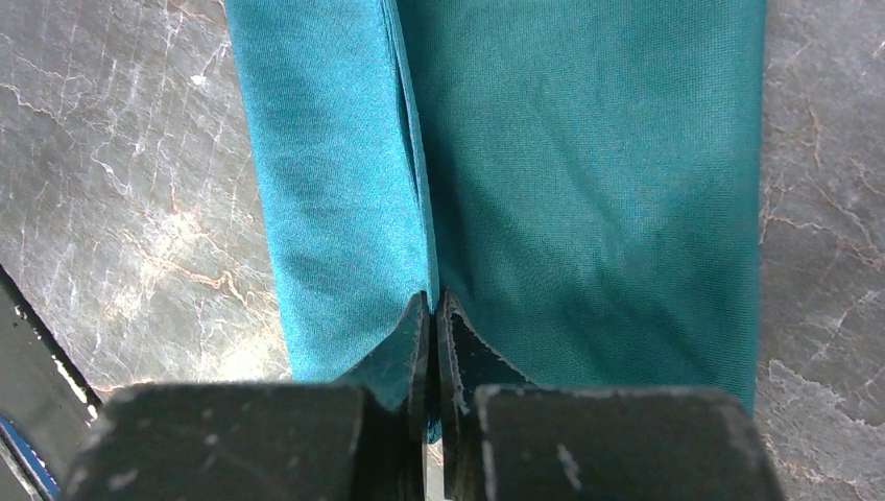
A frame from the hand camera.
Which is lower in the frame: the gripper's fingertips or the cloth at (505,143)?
the gripper's fingertips
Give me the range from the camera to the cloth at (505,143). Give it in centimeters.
13.8
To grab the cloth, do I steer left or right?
right
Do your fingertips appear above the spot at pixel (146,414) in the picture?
yes
